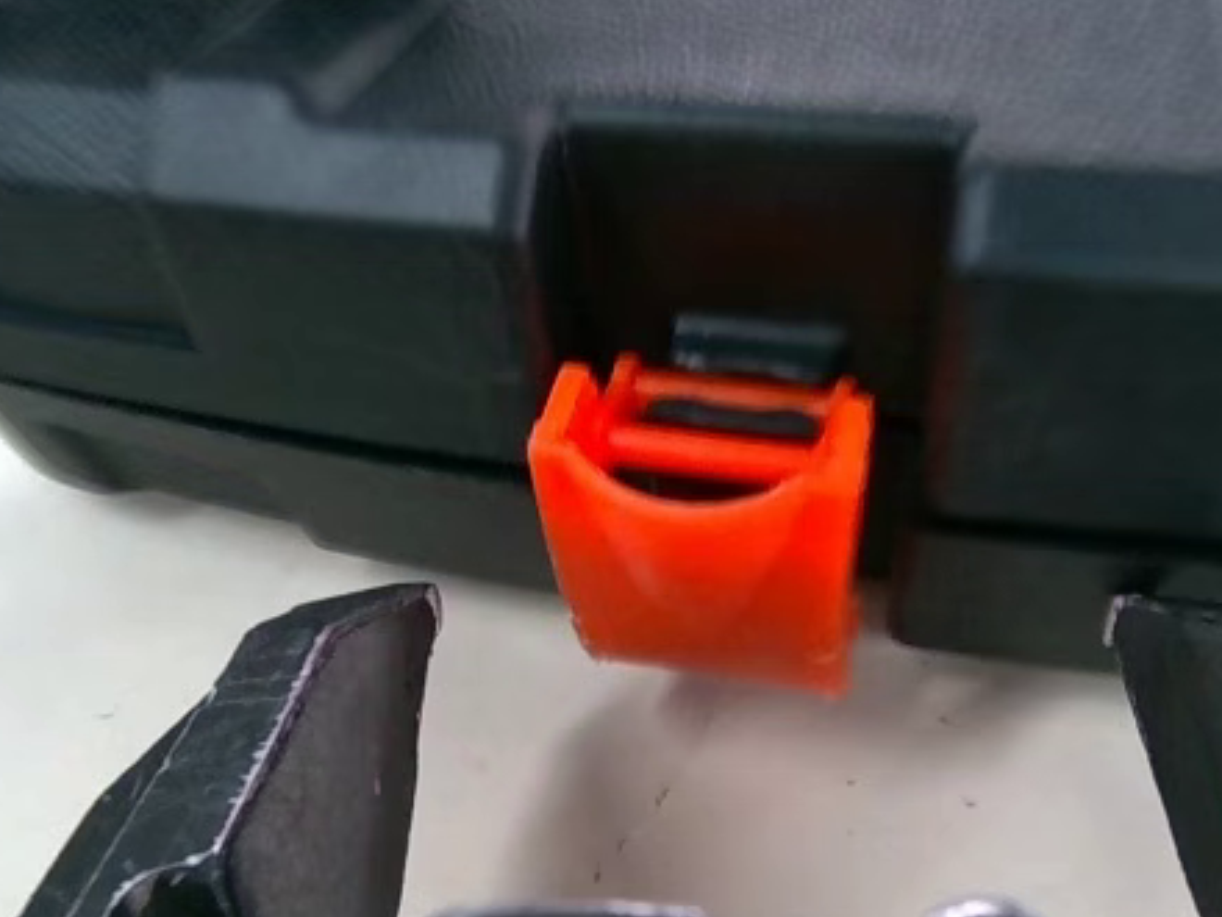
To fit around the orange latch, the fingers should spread 26 millimetres.
